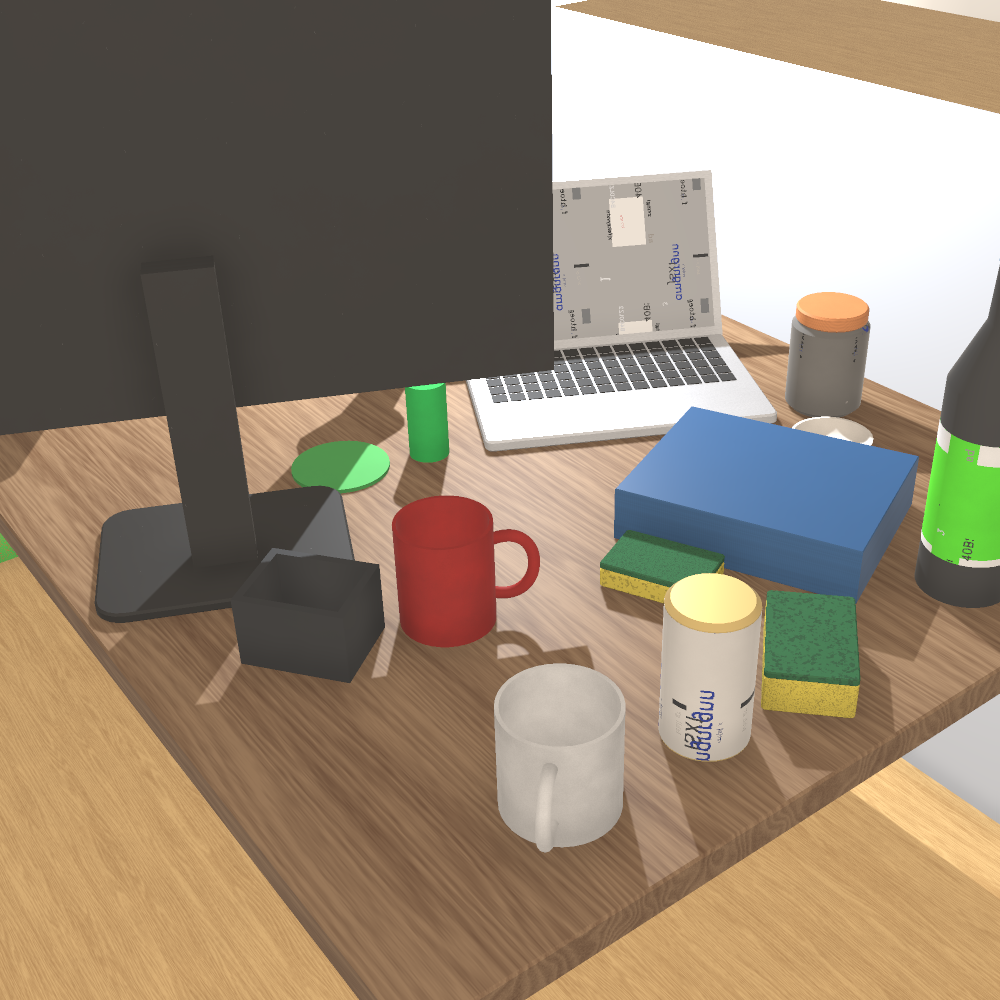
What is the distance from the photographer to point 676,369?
144.3 cm

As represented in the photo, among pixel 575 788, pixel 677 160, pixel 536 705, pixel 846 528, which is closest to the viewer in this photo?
pixel 575 788

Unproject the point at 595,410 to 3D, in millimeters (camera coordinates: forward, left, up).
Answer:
(1367, -99, 92)

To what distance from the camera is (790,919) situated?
1640mm

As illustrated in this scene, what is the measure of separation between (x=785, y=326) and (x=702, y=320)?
30.9 centimetres

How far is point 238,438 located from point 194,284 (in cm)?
13.8

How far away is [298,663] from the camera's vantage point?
1.028 metres

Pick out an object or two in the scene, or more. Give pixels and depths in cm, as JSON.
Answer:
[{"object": "cylinder", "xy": [427, 422], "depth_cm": 128.6}, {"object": "monitor", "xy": [261, 239], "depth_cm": 103.6}]

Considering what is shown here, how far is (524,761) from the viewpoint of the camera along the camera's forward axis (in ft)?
2.764

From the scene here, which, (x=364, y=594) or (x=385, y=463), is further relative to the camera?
(x=385, y=463)

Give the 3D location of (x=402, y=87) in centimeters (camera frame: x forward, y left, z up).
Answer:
(99.9, 7.3, 31.1)

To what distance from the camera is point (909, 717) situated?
0.971 meters

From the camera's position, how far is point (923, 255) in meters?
1.557

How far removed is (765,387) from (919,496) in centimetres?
25.2

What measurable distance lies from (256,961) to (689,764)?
882 mm

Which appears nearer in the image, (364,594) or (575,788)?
(575,788)

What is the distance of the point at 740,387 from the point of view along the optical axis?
1.402 meters

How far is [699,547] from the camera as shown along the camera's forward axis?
44.94 inches
